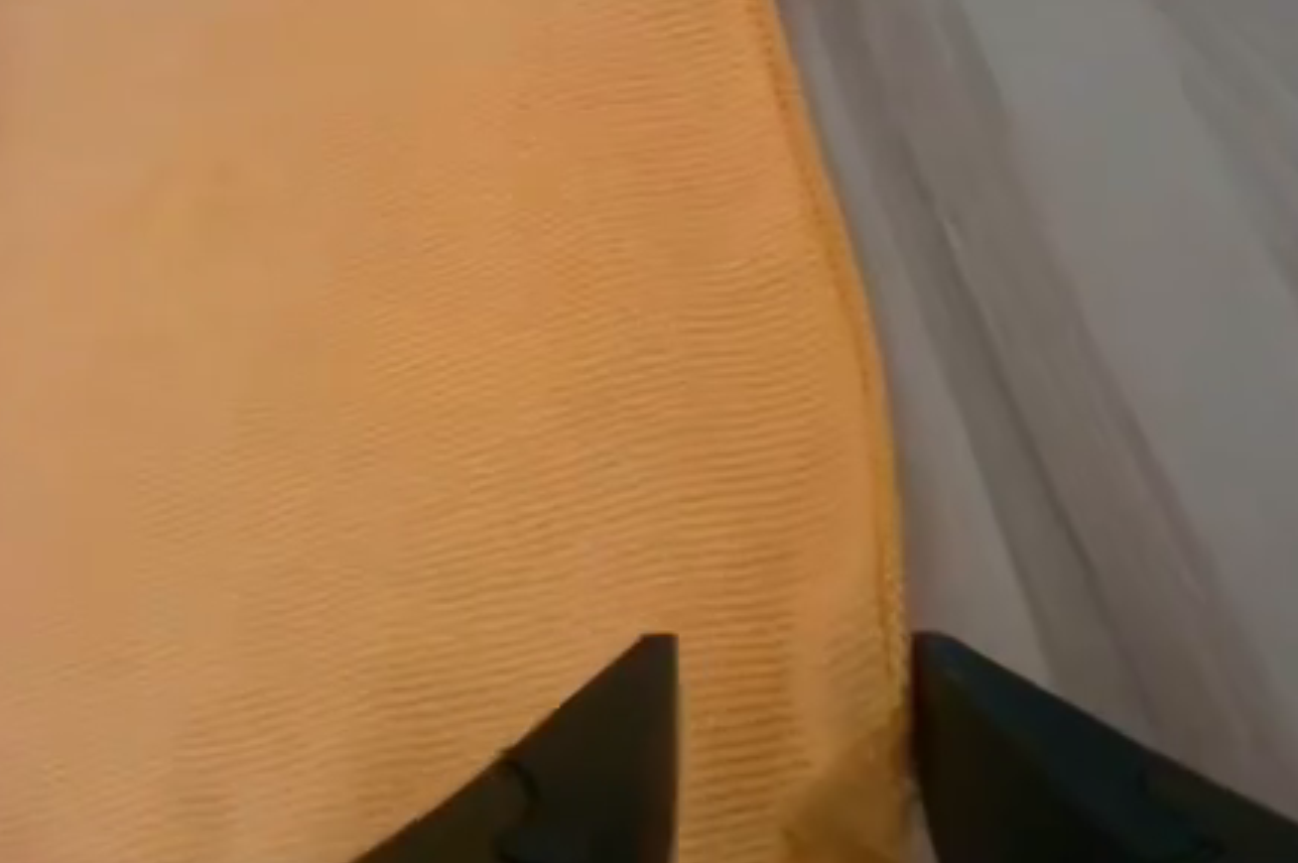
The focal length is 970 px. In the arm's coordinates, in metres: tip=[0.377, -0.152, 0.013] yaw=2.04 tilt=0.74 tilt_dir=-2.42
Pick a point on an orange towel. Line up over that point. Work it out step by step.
Orange towel: at (287, 418)
Spot straight below the gripper: (817, 705)
Error right in the image ≈ -0.086 m
Error up in the image ≈ 0.051 m
Image right, in the arm's axes = (cos(yaw), sin(yaw)) = (cos(2.04), sin(2.04)) = (-0.452, 0.892)
Image up, in the arm's axes = (-sin(yaw), cos(yaw)) = (-0.892, -0.452)
Move = error right × image right + error up × image up = -0.086 × (-0.452, 0.892) + 0.051 × (-0.892, -0.452) = (-0.007, -0.100) m
New position = tip + move = (0.377, -0.152) + (-0.007, -0.100) = (0.370, -0.252) m
Length of the move = √((-0.007)² + (-0.100)²) = 0.100 m
Lined up before moving (within 0.02 m)? 0.100 ≥ 0.02, so no
